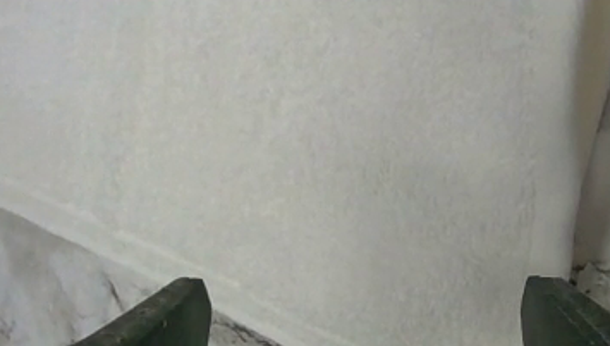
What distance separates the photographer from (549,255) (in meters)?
0.198

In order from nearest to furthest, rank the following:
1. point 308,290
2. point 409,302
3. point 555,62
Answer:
point 555,62
point 409,302
point 308,290

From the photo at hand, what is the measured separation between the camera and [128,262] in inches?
12.69

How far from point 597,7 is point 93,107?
0.720 ft

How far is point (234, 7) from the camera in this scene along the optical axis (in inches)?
10.51

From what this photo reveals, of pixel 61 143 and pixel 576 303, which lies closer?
pixel 576 303

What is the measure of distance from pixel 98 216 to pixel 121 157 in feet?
0.103

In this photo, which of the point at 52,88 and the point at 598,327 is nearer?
the point at 598,327

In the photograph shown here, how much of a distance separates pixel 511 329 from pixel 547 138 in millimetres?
57

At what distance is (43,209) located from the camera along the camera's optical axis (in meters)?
0.358

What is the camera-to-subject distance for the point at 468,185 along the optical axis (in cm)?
21.3

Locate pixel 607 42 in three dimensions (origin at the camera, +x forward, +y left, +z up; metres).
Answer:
(0.178, -0.075, 0.033)

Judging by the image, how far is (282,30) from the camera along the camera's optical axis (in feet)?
0.833

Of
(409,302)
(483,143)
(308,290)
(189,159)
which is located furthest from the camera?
(189,159)

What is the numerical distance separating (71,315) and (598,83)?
0.267m

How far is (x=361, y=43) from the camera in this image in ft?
0.764

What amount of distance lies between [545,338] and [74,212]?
259 mm

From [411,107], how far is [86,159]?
6.55 inches

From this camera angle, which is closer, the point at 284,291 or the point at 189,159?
the point at 284,291

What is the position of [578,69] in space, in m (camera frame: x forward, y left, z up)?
(0.183, -0.069, 0.026)

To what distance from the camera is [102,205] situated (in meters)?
0.329

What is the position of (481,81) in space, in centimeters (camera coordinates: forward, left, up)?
(20.6, -5.0, 2.6)

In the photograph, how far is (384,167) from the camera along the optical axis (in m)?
0.232
